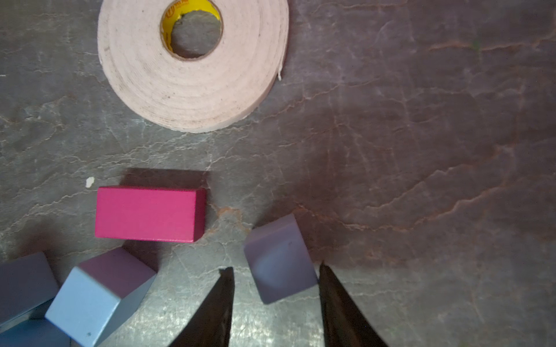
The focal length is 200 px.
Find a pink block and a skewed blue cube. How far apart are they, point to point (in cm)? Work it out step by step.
Pink block: pixel (147, 213), depth ≈ 11.4 cm
Skewed blue cube: pixel (280, 259), depth ≈ 9.7 cm
Gap across the image ≈ 7.9 cm
Depth gap = 11.4 - 9.7 = 1.7 cm
Total distance = sqrt(gap across the image^2 + depth gap^2) = sqrt(7.9^2 + 1.7^2) = 8.1 cm
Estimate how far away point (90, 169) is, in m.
0.132
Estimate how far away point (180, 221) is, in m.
0.113
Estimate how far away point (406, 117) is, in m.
0.127
